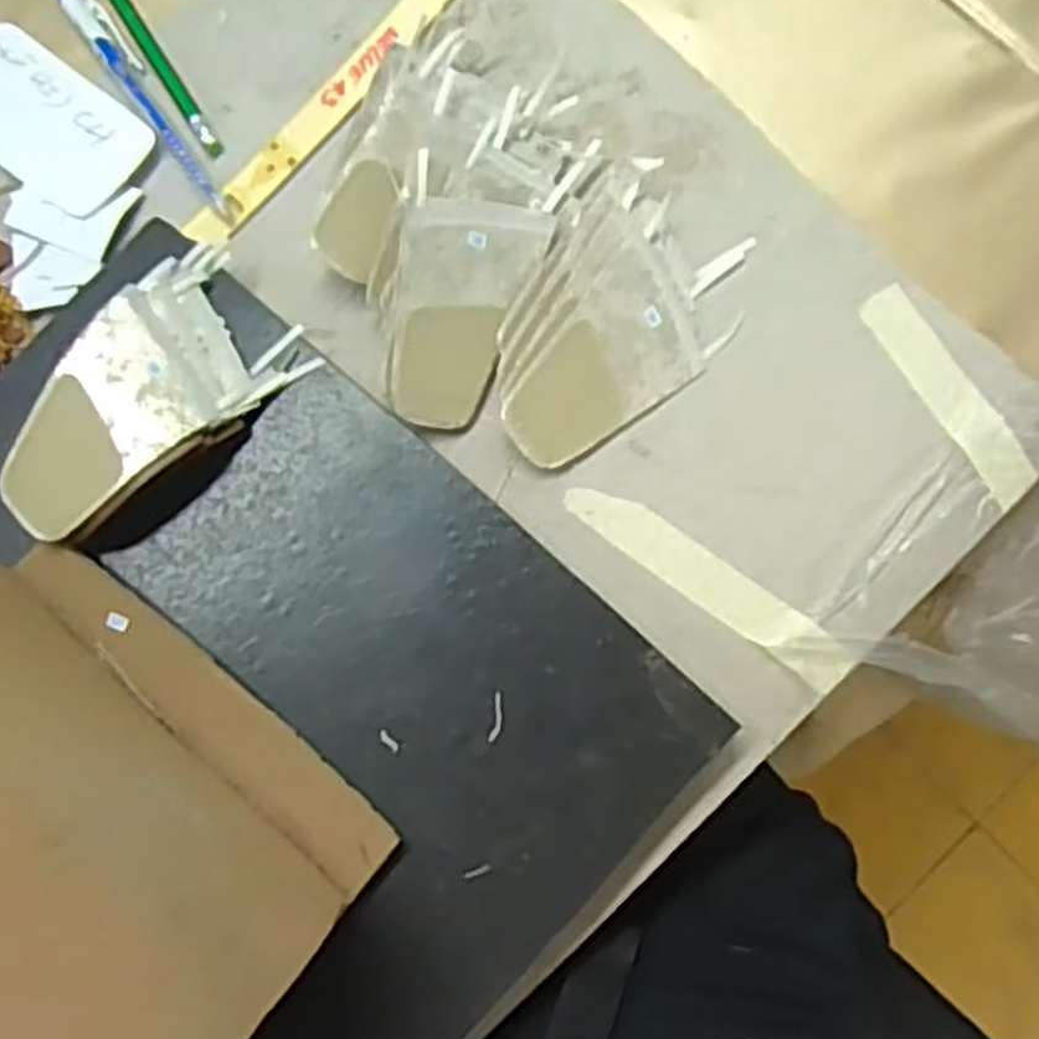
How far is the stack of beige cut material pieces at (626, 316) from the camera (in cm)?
39.7
